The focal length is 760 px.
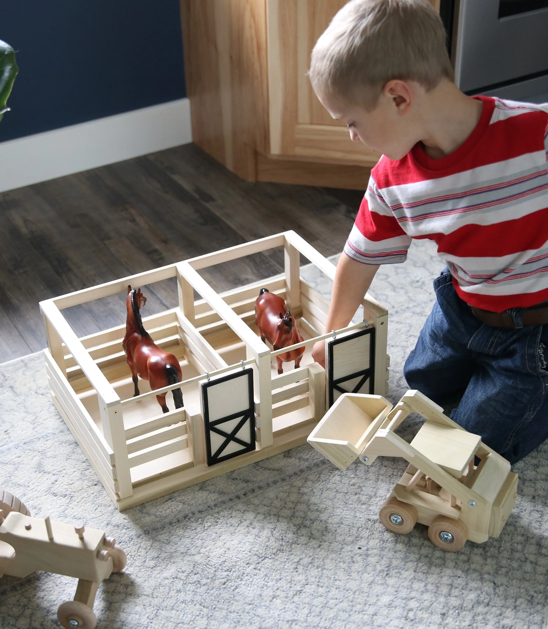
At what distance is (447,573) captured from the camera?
1028mm

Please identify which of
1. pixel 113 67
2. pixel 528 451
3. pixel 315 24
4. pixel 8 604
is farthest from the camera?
pixel 113 67

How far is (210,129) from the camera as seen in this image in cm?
223

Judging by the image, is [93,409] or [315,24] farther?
[315,24]

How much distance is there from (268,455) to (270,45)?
104 centimetres

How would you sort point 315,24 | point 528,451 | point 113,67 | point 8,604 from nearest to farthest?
point 8,604, point 528,451, point 315,24, point 113,67

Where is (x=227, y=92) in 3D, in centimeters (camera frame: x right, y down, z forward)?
(-13, -61, 208)

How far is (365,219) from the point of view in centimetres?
115

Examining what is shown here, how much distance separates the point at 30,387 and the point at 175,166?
1014 millimetres

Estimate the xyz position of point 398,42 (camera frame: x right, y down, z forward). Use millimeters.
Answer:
(145, -317, 884)

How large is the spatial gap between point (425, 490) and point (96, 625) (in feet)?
1.58

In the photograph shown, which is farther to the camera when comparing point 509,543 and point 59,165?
point 59,165

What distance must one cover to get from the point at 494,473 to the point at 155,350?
550mm

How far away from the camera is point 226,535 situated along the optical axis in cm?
110

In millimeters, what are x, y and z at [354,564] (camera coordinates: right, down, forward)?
(111, 343, 1045)

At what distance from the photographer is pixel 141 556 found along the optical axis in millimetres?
1066

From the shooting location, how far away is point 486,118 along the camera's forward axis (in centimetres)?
99

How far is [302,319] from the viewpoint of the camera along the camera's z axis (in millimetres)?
1432

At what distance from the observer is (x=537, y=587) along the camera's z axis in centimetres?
101

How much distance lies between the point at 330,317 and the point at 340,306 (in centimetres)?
3

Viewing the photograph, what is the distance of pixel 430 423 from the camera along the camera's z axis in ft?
3.58

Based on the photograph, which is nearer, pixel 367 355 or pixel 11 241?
pixel 367 355

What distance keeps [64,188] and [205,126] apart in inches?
17.7
